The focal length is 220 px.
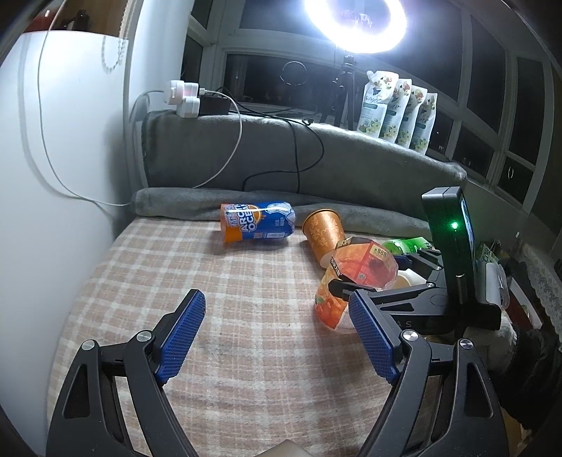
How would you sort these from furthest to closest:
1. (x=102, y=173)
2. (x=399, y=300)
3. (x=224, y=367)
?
(x=102, y=173)
(x=224, y=367)
(x=399, y=300)

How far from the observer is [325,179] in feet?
1.40

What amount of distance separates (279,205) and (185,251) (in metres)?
0.17

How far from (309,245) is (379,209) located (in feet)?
0.64

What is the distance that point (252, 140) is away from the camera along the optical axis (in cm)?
37.9

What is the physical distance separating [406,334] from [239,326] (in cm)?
20.3

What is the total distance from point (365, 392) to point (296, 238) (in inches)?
11.23

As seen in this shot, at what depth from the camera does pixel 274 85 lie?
3.092 ft

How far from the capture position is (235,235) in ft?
1.10

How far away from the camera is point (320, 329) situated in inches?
9.72

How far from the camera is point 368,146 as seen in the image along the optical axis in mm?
389

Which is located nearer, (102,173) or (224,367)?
(224,367)

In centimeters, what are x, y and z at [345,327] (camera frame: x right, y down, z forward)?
(8.3, 11.3, 23.7)

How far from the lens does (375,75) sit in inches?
18.34

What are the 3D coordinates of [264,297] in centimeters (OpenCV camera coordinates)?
(-1.6, 8.4, 27.8)

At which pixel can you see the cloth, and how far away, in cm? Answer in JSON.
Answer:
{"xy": [246, 299], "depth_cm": 27.1}

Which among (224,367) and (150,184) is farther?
(150,184)

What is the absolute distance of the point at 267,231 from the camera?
35.2 cm
